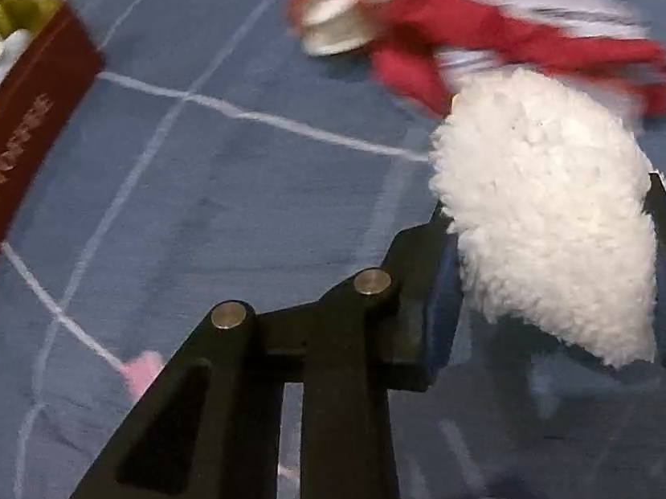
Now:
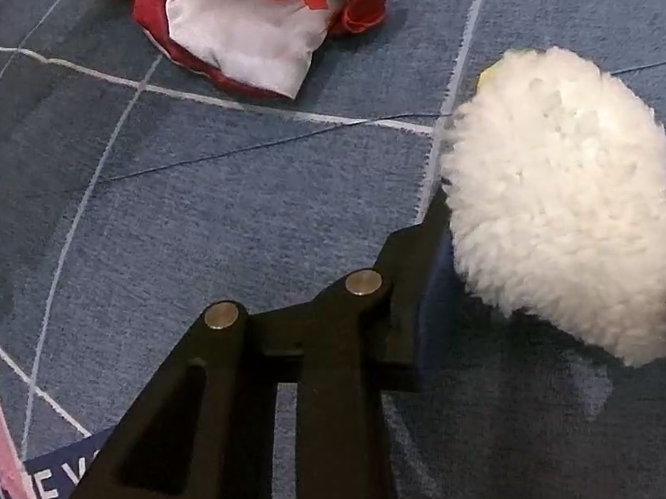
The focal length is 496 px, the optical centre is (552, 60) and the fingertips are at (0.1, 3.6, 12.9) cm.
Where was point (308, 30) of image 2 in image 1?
[621, 110]
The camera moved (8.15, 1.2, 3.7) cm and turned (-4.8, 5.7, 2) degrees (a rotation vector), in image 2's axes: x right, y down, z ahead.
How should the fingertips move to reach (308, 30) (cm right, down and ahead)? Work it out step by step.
Match in image 1: (621, 110)
Lens distortion: too large to triangulate
Depth by eye ≈ 13.7 cm
Right of the camera ≈ -7.4 cm
Down from the camera ≈ -0.9 cm
Offset = (right, down, depth) − fingertips = (-7.4, -0.9, 13.7) − (0.1, 3.6, 12.9) = (-7.5, -4.5, 0.8) cm
Between the fingers? no
